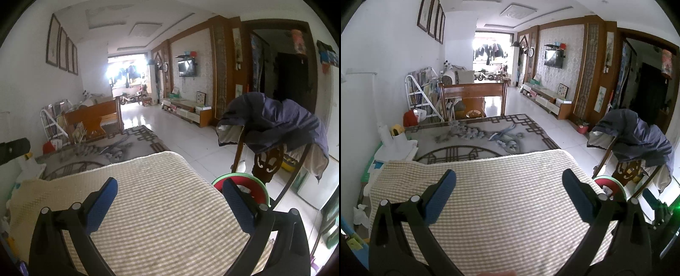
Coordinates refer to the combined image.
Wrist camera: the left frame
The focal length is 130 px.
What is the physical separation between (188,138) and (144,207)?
204.9 centimetres

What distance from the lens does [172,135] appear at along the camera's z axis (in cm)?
245.6

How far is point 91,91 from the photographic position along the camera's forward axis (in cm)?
292.1

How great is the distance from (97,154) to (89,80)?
3.345m

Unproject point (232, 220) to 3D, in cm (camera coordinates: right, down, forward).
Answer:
(14.6, 17.7, 23.6)

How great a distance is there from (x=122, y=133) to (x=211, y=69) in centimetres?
245.6

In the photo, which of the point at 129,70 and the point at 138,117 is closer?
the point at 138,117

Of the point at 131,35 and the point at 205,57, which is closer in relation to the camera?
the point at 205,57

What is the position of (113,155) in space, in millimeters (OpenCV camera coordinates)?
(-242, 56, 521)

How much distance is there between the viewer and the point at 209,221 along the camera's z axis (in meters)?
0.247

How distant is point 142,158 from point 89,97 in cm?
349.2

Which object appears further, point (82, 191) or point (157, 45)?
point (157, 45)

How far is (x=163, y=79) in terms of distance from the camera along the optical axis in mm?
4240

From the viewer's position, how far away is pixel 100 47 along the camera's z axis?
2400mm

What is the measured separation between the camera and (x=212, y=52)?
2023 millimetres

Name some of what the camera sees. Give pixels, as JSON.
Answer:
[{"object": "red bin", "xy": [241, 188]}]

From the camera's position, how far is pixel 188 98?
3394 millimetres

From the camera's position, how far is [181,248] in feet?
0.644
